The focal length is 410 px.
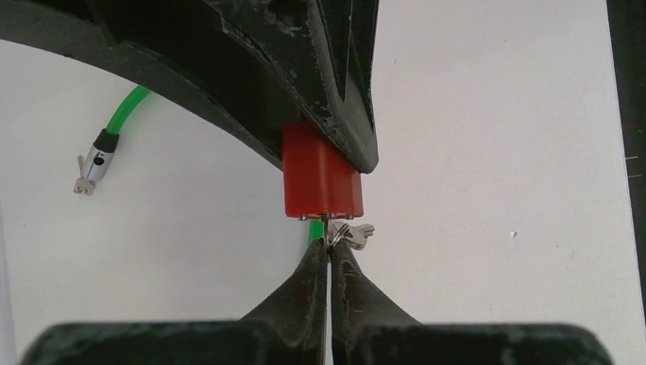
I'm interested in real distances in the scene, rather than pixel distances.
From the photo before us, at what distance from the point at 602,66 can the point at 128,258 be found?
46.3cm

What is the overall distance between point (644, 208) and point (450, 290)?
0.441ft

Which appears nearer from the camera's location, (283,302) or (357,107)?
(283,302)

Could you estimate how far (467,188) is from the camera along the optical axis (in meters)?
0.290

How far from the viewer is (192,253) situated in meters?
0.406

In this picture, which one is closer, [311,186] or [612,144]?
[311,186]

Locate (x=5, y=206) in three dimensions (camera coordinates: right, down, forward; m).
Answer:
(-0.426, 0.032, 0.550)

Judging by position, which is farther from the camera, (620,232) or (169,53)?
(620,232)

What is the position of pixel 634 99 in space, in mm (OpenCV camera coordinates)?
(195, -52, 249)

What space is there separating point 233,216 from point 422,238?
0.583 feet

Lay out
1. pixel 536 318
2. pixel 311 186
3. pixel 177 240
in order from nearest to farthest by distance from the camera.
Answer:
pixel 311 186
pixel 536 318
pixel 177 240

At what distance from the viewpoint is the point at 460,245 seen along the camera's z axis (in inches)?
11.50

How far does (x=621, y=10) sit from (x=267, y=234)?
30.6 centimetres

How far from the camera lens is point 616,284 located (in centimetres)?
25.0

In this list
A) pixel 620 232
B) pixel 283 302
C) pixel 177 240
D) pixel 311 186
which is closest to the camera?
pixel 283 302

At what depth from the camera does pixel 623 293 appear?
0.248 metres

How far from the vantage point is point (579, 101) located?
0.853 feet

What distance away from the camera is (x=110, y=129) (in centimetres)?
44.0

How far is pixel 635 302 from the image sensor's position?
246 mm

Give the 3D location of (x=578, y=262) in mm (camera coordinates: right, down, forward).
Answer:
(169, 53, 259)

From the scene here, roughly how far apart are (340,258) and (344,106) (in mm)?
44

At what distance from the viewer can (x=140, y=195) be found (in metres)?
0.437

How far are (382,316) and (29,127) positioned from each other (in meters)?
0.595
